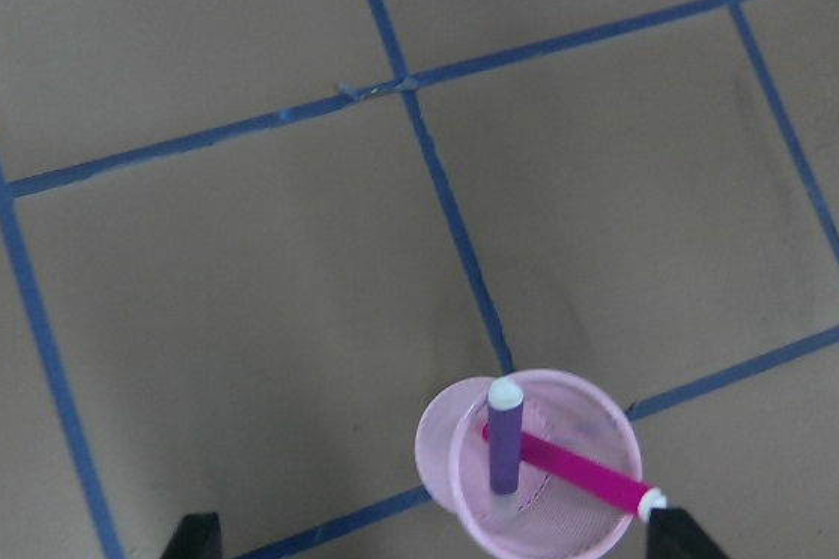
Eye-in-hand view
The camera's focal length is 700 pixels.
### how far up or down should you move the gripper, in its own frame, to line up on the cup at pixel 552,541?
You'd move 8.9 cm down.

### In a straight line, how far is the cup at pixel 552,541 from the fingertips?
It measures 19.8 cm.

